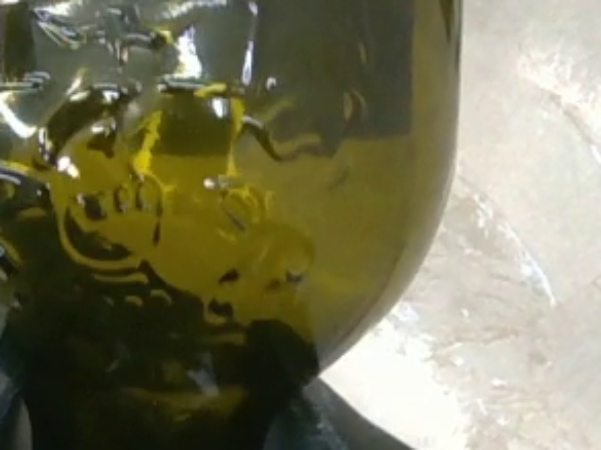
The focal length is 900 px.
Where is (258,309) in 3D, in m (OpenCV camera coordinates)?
(-0.005, 0.010, 0.106)

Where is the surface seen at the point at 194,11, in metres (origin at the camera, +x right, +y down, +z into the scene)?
(-0.012, -0.023, 0.097)

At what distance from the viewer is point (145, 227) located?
0.322ft

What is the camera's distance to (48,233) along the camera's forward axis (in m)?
0.098

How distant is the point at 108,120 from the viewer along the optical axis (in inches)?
3.78

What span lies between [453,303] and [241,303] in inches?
15.68

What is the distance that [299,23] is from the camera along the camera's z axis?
101mm

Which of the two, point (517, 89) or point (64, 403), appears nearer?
point (64, 403)

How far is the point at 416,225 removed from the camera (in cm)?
11.9

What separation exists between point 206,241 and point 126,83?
20 millimetres

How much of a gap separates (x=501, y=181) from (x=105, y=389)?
399 millimetres

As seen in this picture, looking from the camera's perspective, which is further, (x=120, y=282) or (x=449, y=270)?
(x=449, y=270)

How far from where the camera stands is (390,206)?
0.369 feet

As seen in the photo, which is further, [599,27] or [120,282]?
[599,27]

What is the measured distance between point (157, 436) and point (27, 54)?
4.9 centimetres

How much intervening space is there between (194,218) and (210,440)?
0.030m

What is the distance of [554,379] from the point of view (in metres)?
0.483

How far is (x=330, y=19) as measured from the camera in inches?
4.06

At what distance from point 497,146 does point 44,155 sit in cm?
40.9

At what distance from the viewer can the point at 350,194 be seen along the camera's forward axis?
0.108 metres

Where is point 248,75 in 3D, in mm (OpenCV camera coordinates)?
(-6, -16, 98)
